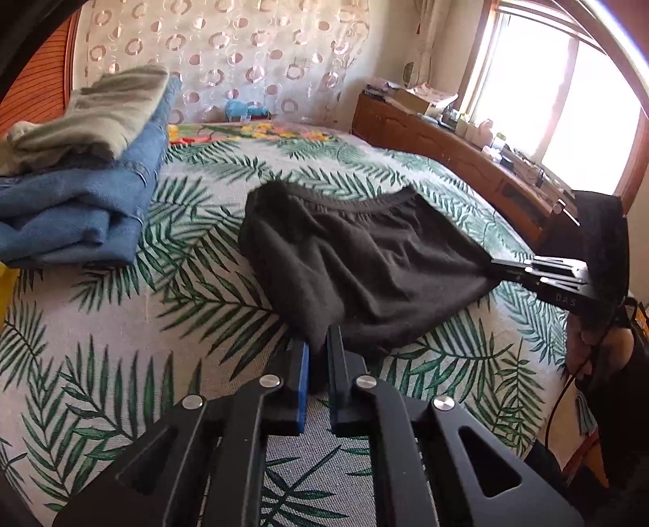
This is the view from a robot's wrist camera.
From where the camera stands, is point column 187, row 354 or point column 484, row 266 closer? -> From the camera's viewpoint, the closer of point column 187, row 354 and point column 484, row 266 is point column 187, row 354.
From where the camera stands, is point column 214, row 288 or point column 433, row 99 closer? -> From the camera's viewpoint, the closer of point column 214, row 288 and point column 433, row 99 is point column 214, row 288.
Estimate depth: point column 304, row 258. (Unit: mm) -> The camera is separated from point column 304, row 258 by 148 millimeters.
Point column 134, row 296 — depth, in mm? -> Point column 134, row 296 sits 128 millimeters from the camera.
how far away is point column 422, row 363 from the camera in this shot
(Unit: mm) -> From the look of it, point column 422, row 363 is 142 millimeters from the camera.
